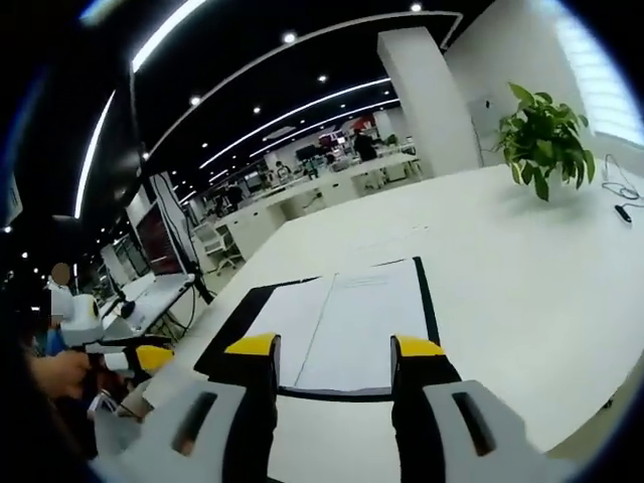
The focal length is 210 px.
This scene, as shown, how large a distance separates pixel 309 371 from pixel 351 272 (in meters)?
0.257

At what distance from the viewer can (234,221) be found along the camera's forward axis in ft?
8.976

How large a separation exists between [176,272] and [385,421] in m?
0.632

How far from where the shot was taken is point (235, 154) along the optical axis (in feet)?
17.010

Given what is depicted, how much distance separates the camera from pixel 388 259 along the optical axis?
19.48 inches

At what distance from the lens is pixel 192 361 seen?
37.2 cm

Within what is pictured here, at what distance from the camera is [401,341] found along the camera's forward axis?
101 millimetres

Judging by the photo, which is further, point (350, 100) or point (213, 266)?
point (350, 100)

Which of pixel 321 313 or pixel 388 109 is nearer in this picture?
pixel 321 313

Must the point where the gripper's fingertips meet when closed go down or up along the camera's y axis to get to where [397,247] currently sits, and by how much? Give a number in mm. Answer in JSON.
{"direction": "up", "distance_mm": 62}

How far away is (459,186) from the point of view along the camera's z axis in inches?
30.42

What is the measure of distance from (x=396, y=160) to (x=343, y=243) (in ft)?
7.084

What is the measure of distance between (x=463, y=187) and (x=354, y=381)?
84.6 centimetres

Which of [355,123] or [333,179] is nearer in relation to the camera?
[333,179]

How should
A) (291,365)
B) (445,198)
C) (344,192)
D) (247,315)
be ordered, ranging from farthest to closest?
1. (344,192)
2. (445,198)
3. (247,315)
4. (291,365)

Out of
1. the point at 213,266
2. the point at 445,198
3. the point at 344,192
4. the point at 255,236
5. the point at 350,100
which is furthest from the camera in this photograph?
the point at 350,100

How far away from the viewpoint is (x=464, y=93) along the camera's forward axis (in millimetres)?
2370

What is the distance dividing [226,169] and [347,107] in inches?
156.15

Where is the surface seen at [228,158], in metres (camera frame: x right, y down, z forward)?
(-2.867, -2.505, 5.155)

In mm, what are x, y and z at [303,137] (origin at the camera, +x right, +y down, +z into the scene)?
(-776, -3167, 5530)

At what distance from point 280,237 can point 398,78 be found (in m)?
2.658

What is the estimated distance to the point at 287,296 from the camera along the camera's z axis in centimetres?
50.3

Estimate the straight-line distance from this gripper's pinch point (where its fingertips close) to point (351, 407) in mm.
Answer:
165

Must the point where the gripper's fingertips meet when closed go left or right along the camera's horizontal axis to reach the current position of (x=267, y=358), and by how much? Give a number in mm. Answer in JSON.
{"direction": "left", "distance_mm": 32}

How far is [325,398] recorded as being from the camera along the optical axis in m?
0.233

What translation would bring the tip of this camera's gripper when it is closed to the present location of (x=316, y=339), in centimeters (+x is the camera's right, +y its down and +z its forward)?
(-2.7, 9.4, 20.8)

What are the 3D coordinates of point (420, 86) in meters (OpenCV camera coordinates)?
(1.127, -2.021, 1.921)
